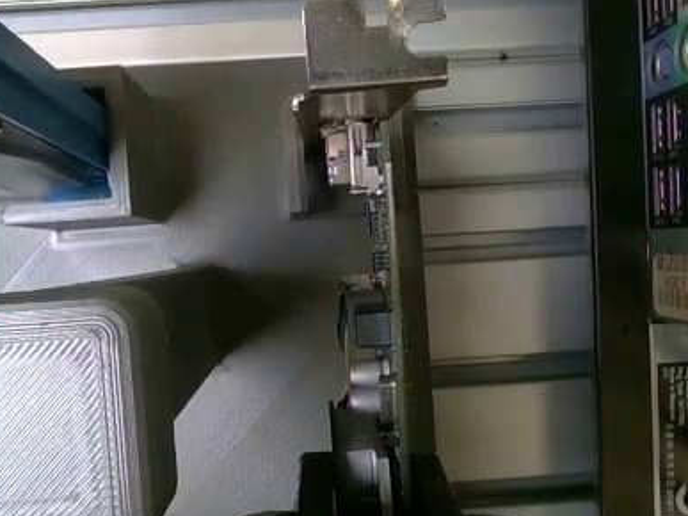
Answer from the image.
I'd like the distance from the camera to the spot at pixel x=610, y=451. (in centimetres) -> 20.8
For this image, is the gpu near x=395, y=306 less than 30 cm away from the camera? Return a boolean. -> True
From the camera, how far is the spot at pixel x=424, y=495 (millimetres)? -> 122
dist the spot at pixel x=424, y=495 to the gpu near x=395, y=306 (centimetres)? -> 3.7
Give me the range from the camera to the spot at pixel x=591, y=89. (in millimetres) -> 205
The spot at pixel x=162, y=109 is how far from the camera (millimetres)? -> 211
